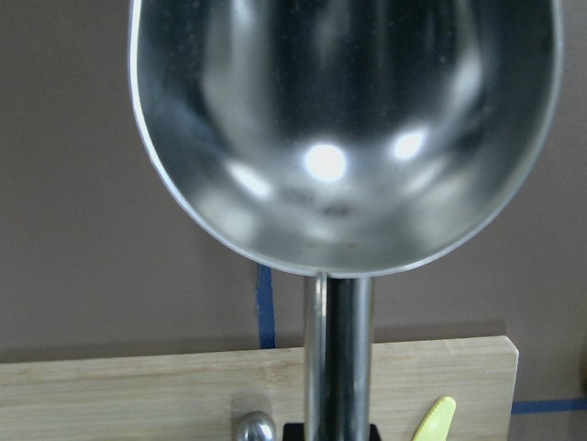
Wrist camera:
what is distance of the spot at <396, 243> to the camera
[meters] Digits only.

0.121

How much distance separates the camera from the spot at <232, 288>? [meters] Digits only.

0.252

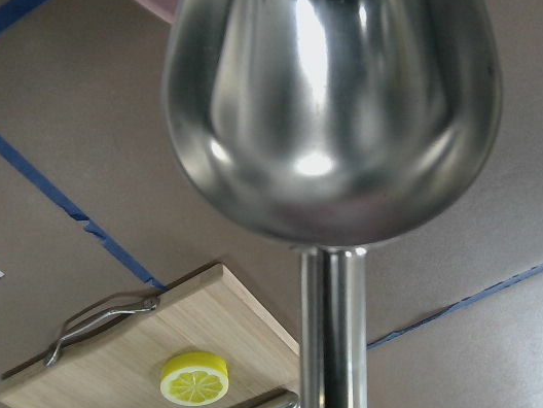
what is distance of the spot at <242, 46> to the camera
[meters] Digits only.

0.100

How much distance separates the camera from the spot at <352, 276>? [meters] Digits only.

0.108

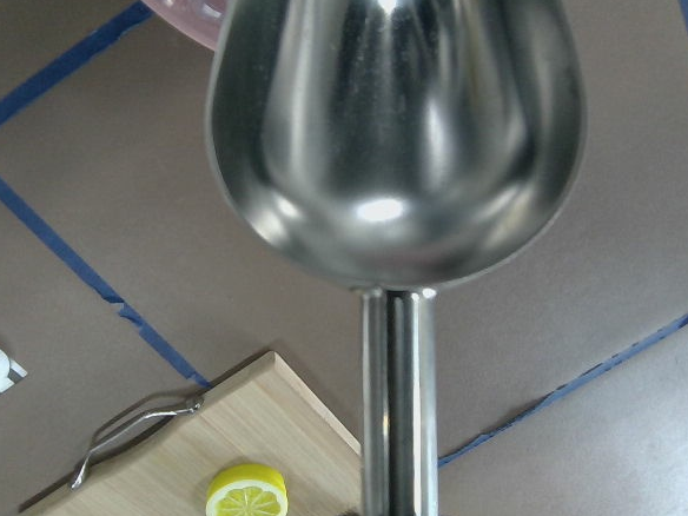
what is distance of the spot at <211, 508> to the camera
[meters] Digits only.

0.395

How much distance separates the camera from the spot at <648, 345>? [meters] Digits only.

0.439

